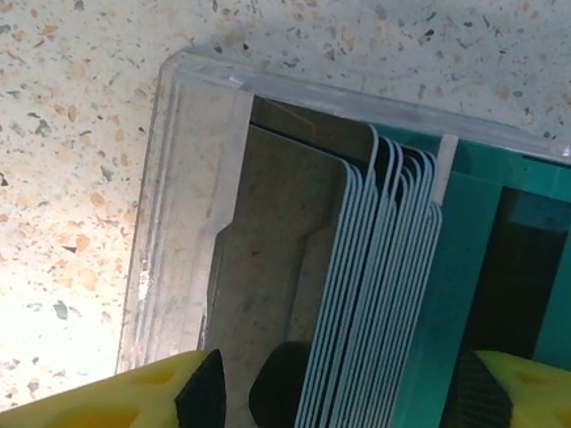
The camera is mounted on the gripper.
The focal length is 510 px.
Estimate how far from the lens the credit cards seen at (372, 299) is.
Answer:
From where the picture was taken, the credit cards seen at (372, 299) is about 8.4 centimetres away.
Camera distance of the surface at (355, 289)?
Answer:
Measured from the camera, the surface at (355, 289) is 8.4 centimetres away.
Pick the nearer of the surface at (307, 419) and the surface at (279, 34).
Answer:
Measured from the camera, the closer of the surface at (307, 419) and the surface at (279, 34) is the surface at (307, 419).
Please tell me the depth of the surface at (184, 249) as seen from the camera.
Answer:
From the viewpoint of this photo, the surface at (184, 249) is 13.2 centimetres away.
Find out if the surface at (397, 422) is farther than 4.6 centimetres from the camera
Answer:
yep
Which is closest to the camera between the surface at (314, 368) and the surface at (53, 390)?
Answer:
The surface at (314, 368) and the surface at (53, 390) differ in depth, and the closer of them is the surface at (314, 368).
